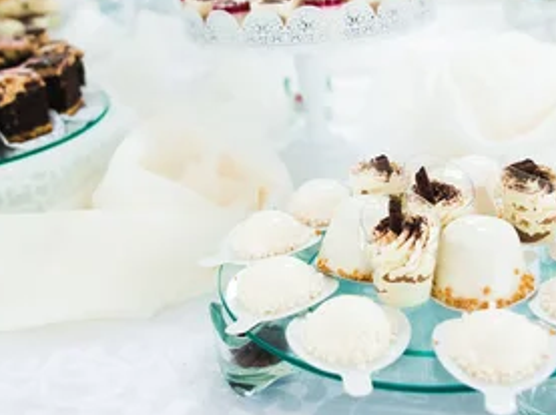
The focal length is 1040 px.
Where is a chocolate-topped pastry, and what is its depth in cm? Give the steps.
Pixel: (530, 199)
Endpoints: (524, 161), (536, 241)
Size in pixels = √((536 − 524)² + (241 − 161)²) = 81 px
Actual size ≈ 6.1 cm
Distance = focal length × actual size / size in pixels = 1040 × 6.1 / 81 = 78.3 cm
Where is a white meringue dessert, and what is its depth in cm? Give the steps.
Pixel: (496, 345)
Endpoints: (440, 337), (550, 353)
Size in pixels = √((550 − 440)² + (353 − 337)²) = 111 px
Actual size ≈ 6.9 cm
Distance = focal length × actual size / size in pixels = 1040 × 6.9 / 111 = 64.6 cm
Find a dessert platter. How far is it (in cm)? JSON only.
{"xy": [438, 287], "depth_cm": 72.7}
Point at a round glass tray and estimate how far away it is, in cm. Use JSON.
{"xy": [422, 329], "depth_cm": 70.6}
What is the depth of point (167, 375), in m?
0.795
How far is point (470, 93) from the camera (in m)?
1.151
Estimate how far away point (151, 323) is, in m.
0.870
